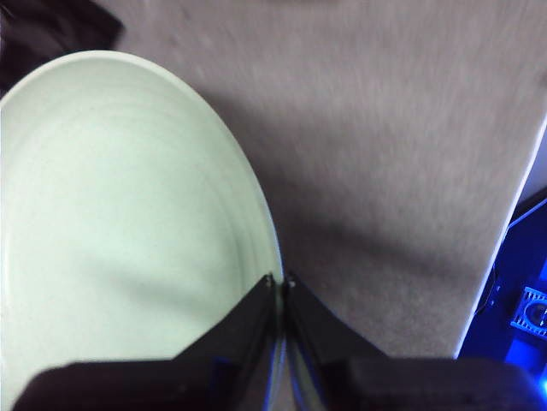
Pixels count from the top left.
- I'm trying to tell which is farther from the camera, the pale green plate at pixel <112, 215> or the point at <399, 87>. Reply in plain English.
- Of the pale green plate at pixel <112, 215> and the point at <399, 87>, the one sitting further away is the point at <399, 87>.
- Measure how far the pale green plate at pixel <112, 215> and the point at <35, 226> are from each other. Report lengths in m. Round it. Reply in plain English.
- Straight-line distance, the pale green plate at pixel <112, 215> to the point at <35, 226>: 0.05 m.
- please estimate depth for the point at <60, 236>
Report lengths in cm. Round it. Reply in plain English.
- From where the picture was taken, the point at <60, 236> is about 20 cm away.
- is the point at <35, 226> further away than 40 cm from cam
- no
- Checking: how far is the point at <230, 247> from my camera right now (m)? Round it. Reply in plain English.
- The camera is separated from the point at <230, 247> by 0.16 m.
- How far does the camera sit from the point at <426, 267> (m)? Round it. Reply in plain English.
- Seen from the camera, the point at <426, 267> lies at a depth of 0.21 m.
